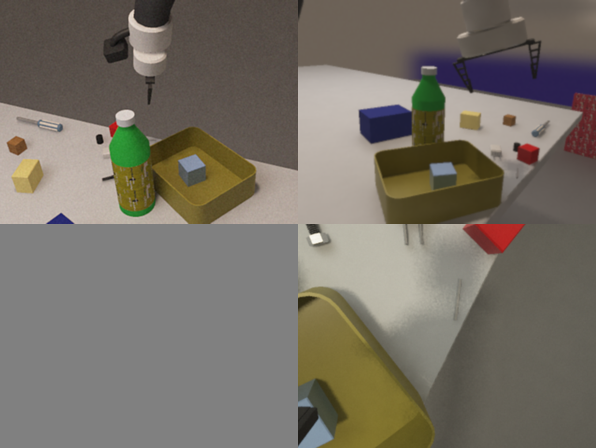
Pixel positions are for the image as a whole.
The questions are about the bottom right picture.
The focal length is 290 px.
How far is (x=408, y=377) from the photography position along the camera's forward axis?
10.62 inches

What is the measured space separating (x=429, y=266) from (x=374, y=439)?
0.168 metres

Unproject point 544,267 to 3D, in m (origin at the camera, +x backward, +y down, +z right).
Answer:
(-1.303, -0.311, 0.448)

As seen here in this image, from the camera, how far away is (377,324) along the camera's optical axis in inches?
9.88

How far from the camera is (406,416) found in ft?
0.903

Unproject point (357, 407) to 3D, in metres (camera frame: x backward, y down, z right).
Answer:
(-0.260, 0.064, -0.081)

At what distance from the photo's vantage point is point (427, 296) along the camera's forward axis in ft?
0.845

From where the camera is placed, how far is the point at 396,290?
0.817 feet

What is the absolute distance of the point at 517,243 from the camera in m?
1.239

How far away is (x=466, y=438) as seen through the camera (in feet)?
4.575

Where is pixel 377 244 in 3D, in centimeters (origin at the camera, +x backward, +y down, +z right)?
(-23.6, -7.5, -5.7)

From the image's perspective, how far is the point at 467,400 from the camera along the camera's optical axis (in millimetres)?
1350

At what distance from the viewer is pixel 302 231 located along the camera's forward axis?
0.220m
